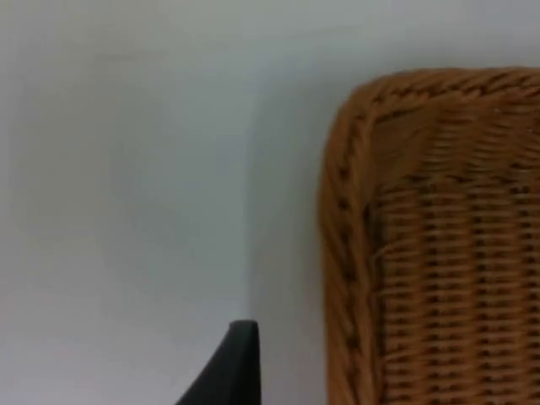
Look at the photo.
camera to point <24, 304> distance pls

approx. 0.224 m

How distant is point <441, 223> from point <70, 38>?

approx. 0.201 m

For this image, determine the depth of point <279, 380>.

approx. 0.232 m

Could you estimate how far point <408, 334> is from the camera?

approx. 0.242 m

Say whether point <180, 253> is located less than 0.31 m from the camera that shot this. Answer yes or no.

yes

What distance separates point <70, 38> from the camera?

approx. 0.252 m

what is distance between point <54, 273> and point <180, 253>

approx. 0.055 m

